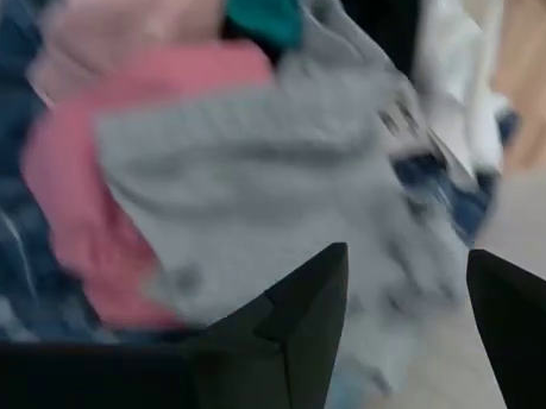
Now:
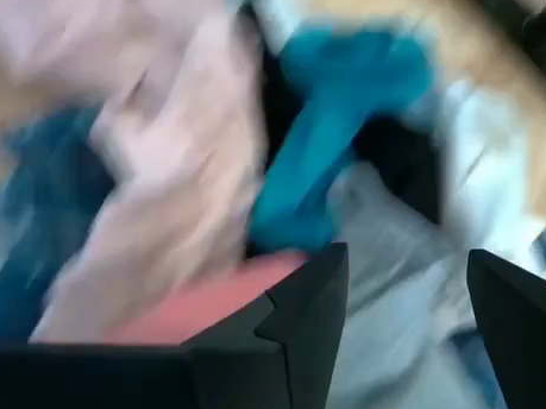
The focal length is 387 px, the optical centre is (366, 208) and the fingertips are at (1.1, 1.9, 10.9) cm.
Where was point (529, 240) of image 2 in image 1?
[489, 113]
